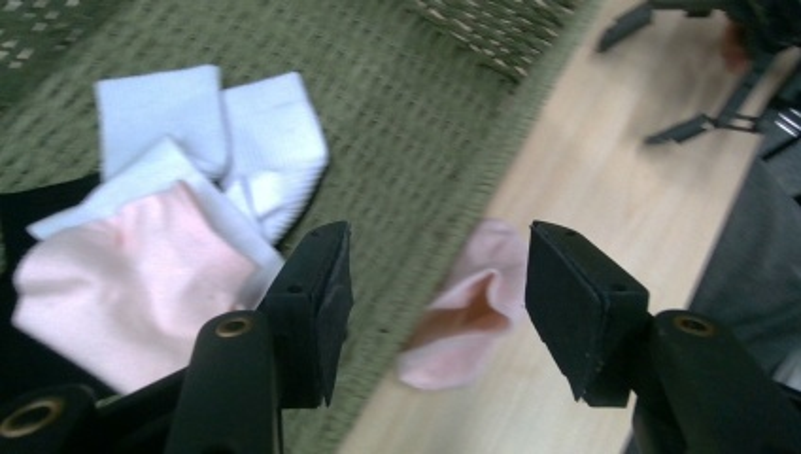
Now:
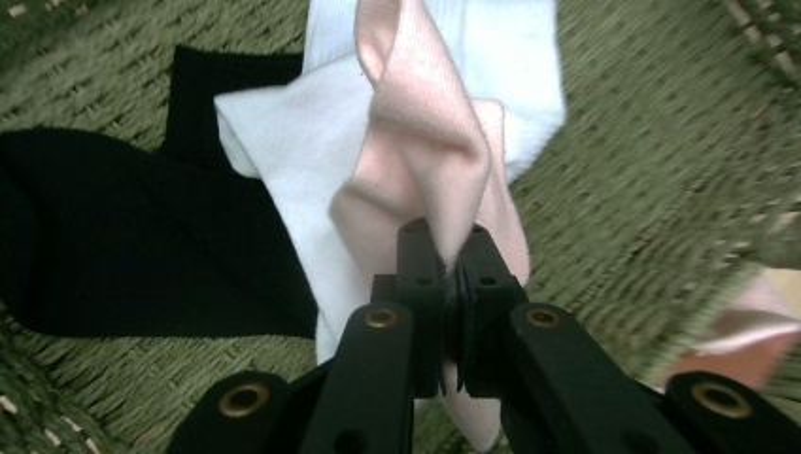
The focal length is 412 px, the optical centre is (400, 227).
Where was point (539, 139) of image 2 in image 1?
[301, 182]
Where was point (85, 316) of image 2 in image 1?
out of view
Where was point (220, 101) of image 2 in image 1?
[31, 227]
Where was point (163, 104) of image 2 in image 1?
[1, 239]
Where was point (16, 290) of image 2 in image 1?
out of view
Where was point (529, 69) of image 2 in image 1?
[290, 129]
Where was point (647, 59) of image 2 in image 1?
[393, 91]
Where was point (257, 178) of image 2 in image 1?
hidden
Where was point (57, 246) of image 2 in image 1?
out of view
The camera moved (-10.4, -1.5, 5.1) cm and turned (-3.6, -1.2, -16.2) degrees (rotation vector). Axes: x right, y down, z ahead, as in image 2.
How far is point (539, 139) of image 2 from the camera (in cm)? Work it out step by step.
Same point in image 1: (301, 182)
Lens distortion: small
Without the rotation = (301, 182) rotated by (3.6, 1.2, 16.2) degrees = (329, 131)
Parallax in x = 329 − 539 = -210 px
Pixels from centre = 329 − 400 = -71 px
Depth = (focal length × move right − pixels from centre × move ahead) ÷ parallax = (412 × (-10.4) − (-71) × 5.1) ÷ (-210) = (-4284.8 − (-362.1)) ÷ (-210) = -3922.7 ÷ (-210) = 18.7 cm
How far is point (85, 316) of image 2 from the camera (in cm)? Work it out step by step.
Same point in image 1: out of view, so can't triangulate
Estimated depth ≈ 15.8 cm
